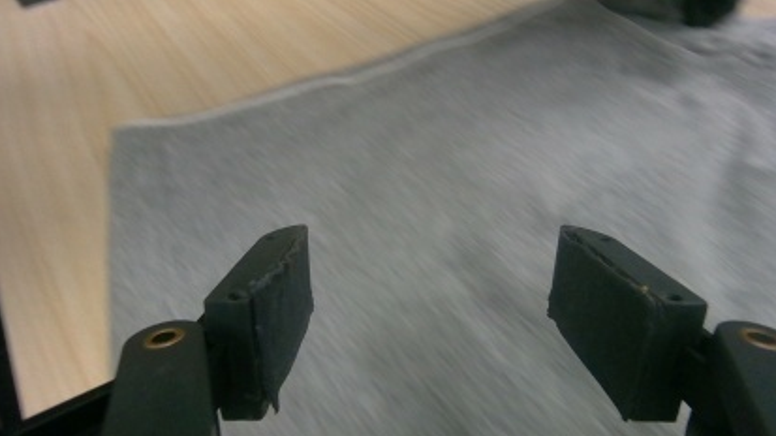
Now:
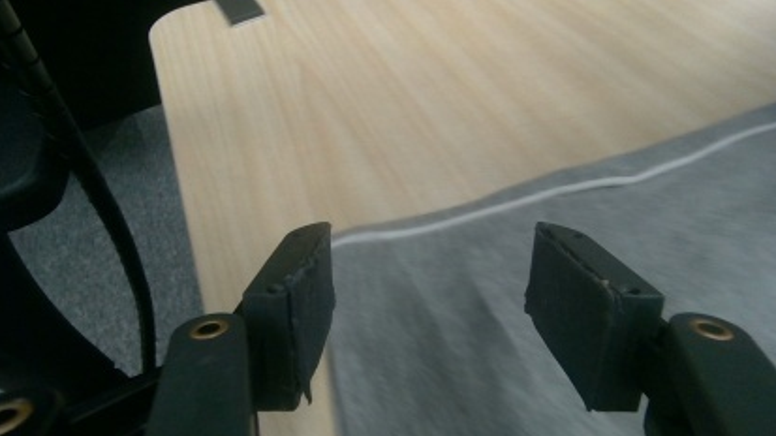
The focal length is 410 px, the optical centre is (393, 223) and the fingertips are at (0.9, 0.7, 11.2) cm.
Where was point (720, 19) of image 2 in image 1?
out of view
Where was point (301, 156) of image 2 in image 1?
[84, 114]
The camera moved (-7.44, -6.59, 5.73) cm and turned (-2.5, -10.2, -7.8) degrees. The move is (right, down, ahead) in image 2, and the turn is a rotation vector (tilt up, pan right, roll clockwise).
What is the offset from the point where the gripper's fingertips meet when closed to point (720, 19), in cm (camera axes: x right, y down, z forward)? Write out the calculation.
Match in image 1: out of view, so can't triangulate
Depth by eye ≈ 21.3 cm
Right of the camera ≈ 17.1 cm
Down from the camera ≈ -10.7 cm
From the fingertips = (right, down, depth) − fingertips = (17.1, -10.7, 21.3) − (0.9, 0.7, 11.2) = (16.2, -11.4, 10.1) cm
If I closed now, would that point be between the fingertips? no
